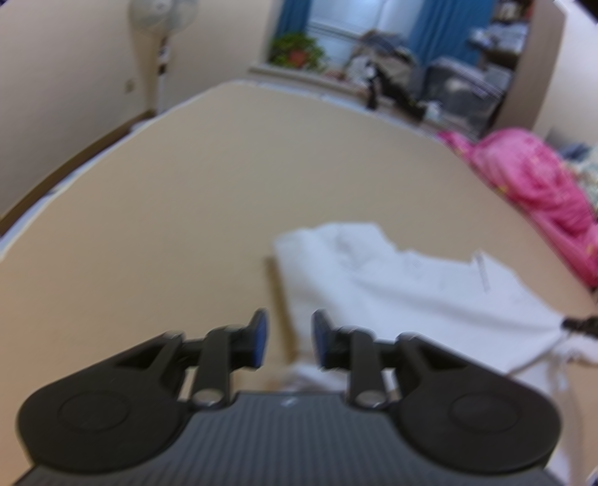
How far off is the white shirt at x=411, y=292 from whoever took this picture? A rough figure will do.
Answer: 310 mm
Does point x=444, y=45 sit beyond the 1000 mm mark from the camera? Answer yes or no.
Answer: yes
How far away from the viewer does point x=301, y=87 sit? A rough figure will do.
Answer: 1739 mm
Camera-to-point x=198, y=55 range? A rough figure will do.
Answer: 1528 mm
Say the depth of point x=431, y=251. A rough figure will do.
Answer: 429 mm
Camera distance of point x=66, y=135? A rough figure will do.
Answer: 1092 mm
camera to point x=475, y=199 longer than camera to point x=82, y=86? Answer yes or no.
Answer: no
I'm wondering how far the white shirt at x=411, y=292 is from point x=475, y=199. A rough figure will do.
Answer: 636 mm
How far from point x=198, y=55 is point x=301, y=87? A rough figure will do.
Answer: 786 mm
